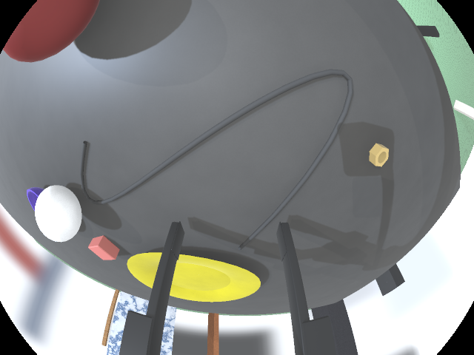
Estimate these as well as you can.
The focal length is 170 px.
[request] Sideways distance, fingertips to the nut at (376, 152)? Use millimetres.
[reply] 111 to the right
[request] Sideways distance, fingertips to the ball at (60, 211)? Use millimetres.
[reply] 147 to the left
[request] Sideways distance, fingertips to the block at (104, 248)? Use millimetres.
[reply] 156 to the left
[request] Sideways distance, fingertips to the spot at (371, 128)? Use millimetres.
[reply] 104 to the right
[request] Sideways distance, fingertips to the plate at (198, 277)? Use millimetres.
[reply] 47 to the left
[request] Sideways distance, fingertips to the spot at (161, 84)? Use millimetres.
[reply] 36 to the left
